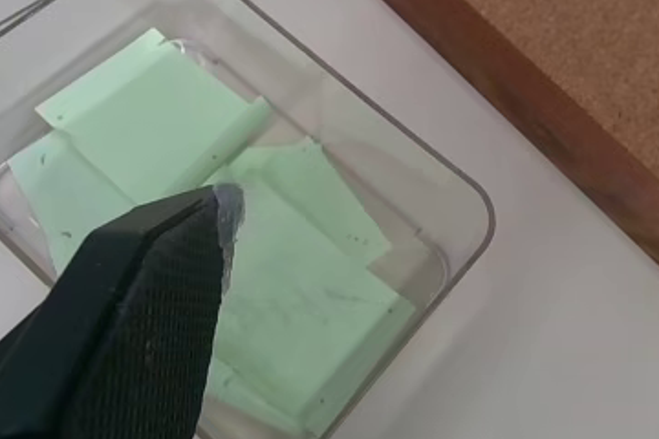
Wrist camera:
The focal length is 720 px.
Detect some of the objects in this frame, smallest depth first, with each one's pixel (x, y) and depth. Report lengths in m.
- green paper note: [302, 321]; 0.230 m
- green paper note: [68, 198]; 0.231 m
- green paper note: [147, 117]; 0.246 m
- green paper note: [302, 174]; 0.257 m

